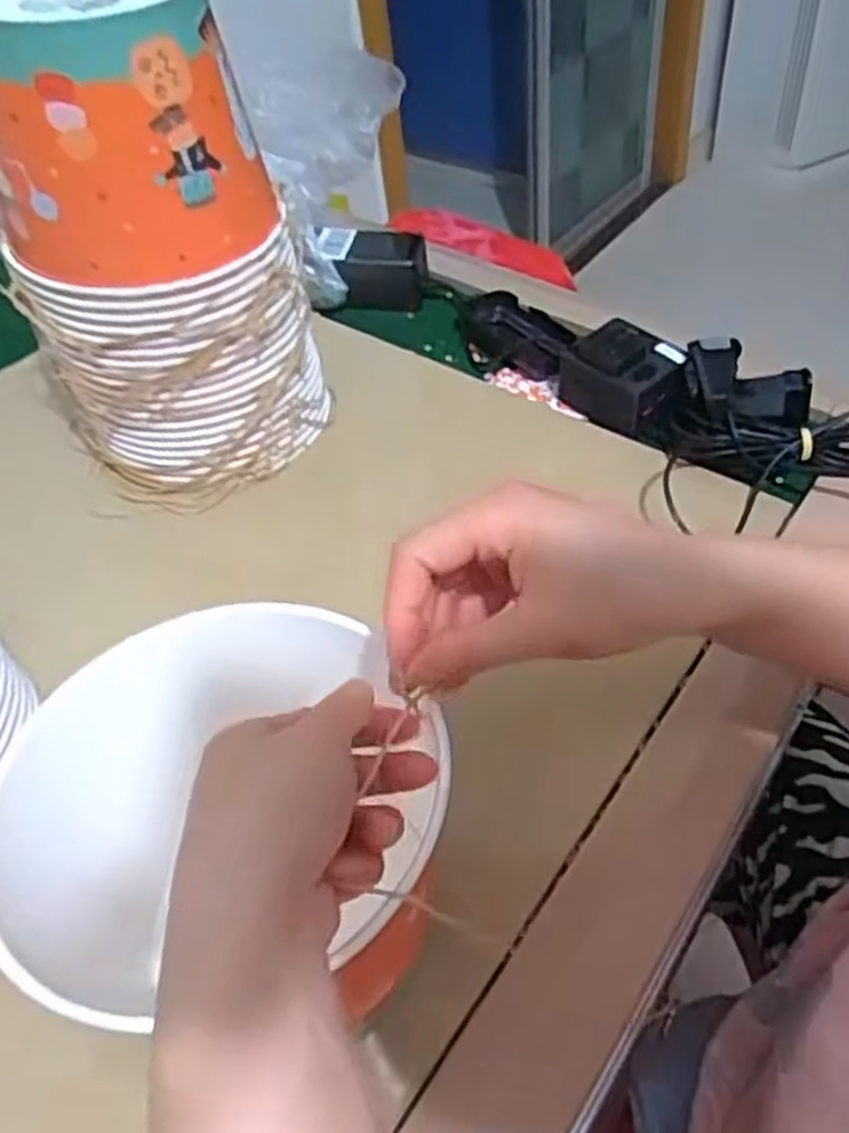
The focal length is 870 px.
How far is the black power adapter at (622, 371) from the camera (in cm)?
67.2
